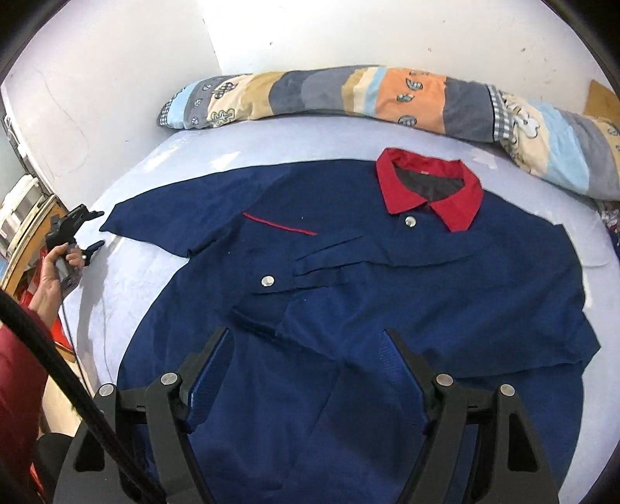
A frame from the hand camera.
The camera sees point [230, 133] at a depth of 0.654 m.
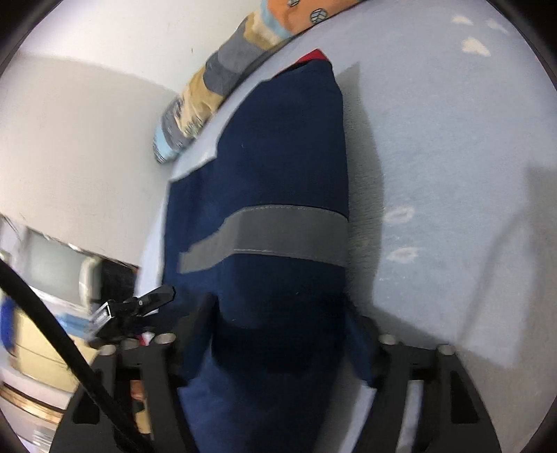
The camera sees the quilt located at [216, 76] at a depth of 0.475 m.
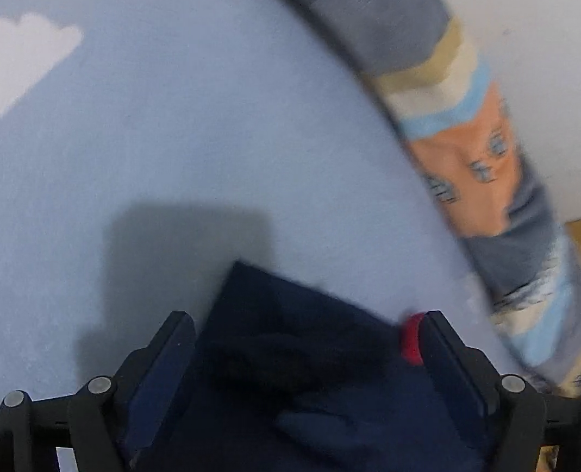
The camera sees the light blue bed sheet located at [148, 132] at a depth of 0.180 m.
